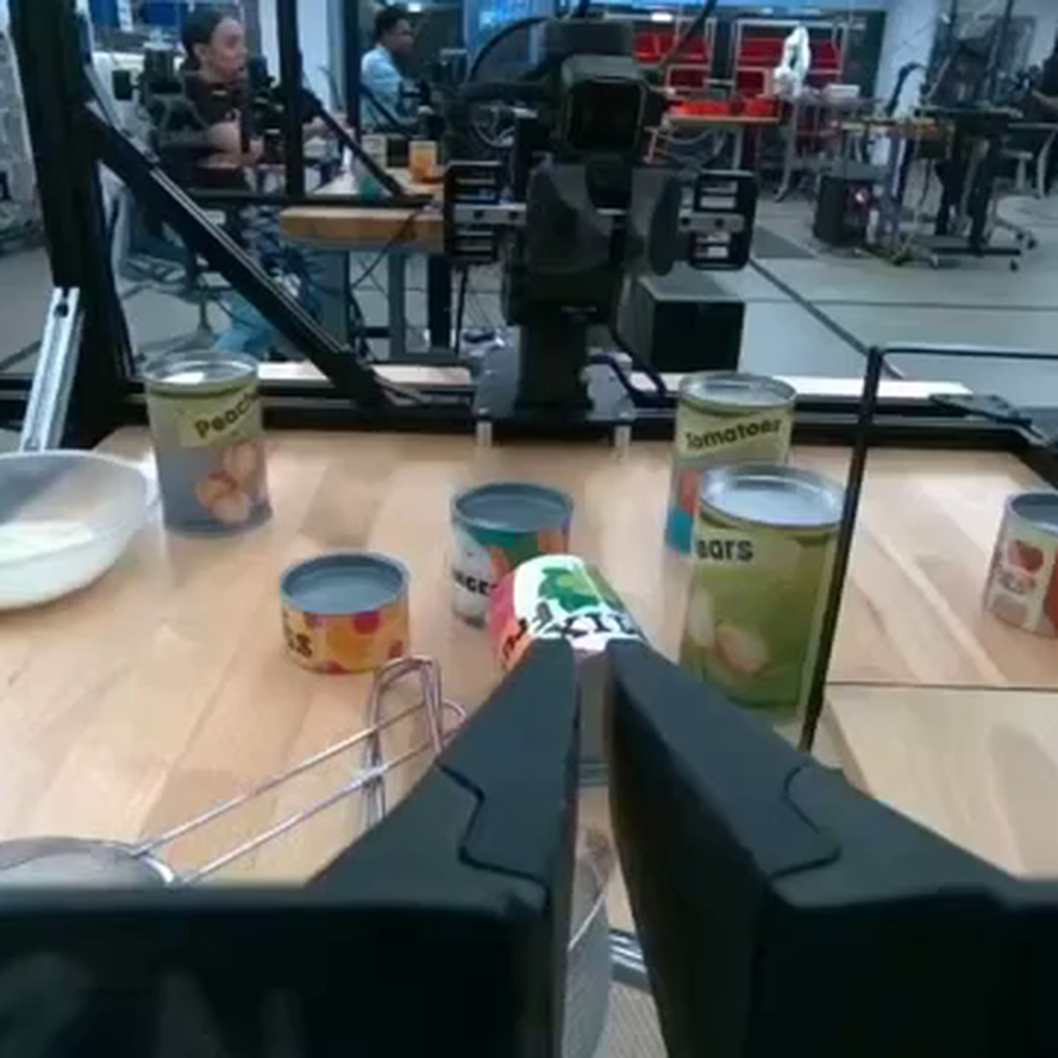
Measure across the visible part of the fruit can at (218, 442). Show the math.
Physical size ≈ 6.3 cm
Opposite edges: (154, 448), (262, 438)
Size in pixels = sqrt((262 - 154)^2 + (448 - 438)^2) = 108 px
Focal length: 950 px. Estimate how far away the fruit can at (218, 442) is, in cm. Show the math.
Distance from the camera = focal length * physical size / size in pixels = 950 * 6.3 / 108 = 55.4 cm
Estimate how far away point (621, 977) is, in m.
0.243
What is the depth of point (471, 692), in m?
0.442
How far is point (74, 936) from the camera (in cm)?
3.3
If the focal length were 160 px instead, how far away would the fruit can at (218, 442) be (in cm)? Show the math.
Distance from the camera = focal length * physical size / size in pixels = 160 * 6.3 / 108 = 9.3 cm
